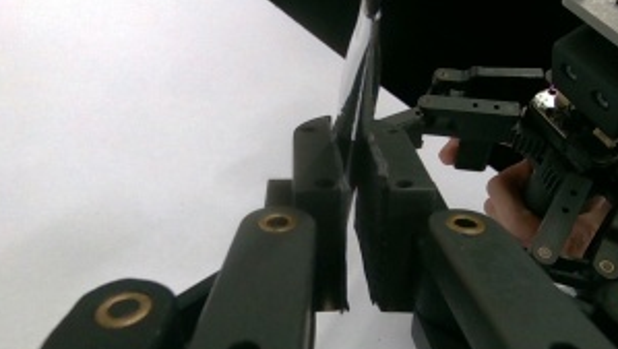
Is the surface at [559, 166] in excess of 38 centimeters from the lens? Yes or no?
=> no
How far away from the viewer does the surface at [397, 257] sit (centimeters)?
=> about 8.7 centimeters
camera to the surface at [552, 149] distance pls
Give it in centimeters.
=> about 21.2 centimeters
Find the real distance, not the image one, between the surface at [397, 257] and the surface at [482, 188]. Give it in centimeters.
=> about 42.8 centimeters
